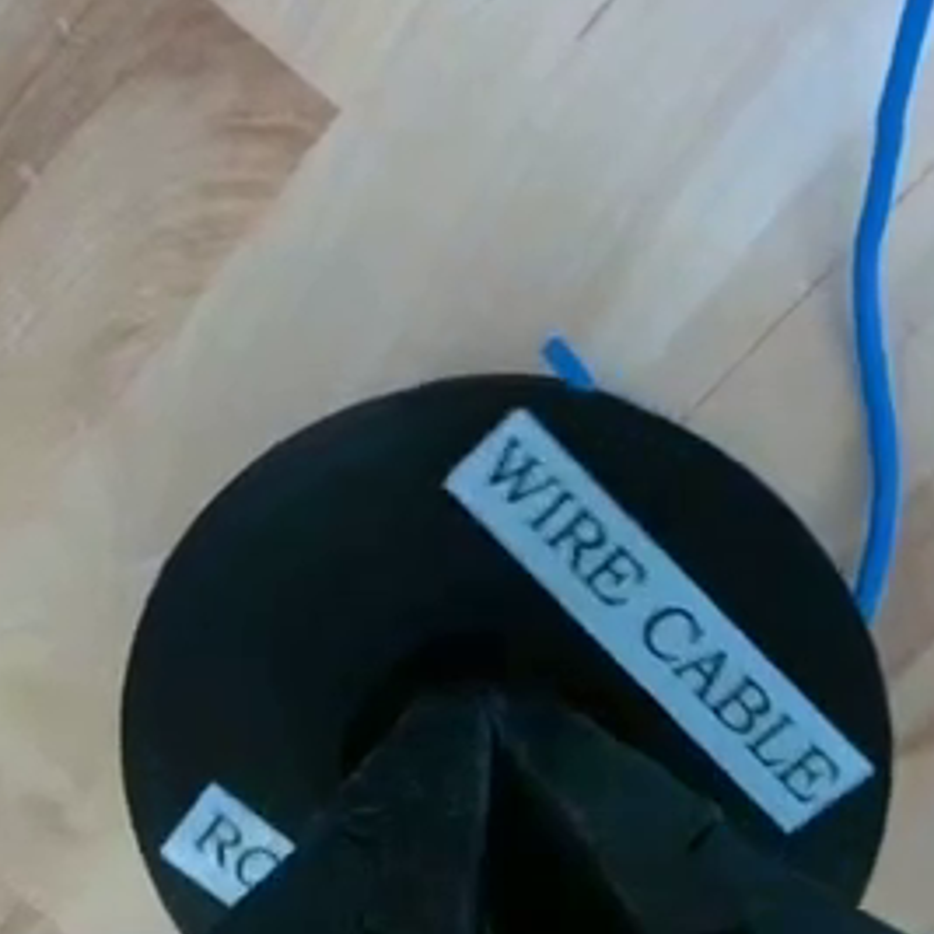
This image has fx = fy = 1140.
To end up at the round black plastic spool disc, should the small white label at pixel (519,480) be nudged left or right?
left

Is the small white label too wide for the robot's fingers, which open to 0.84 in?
no

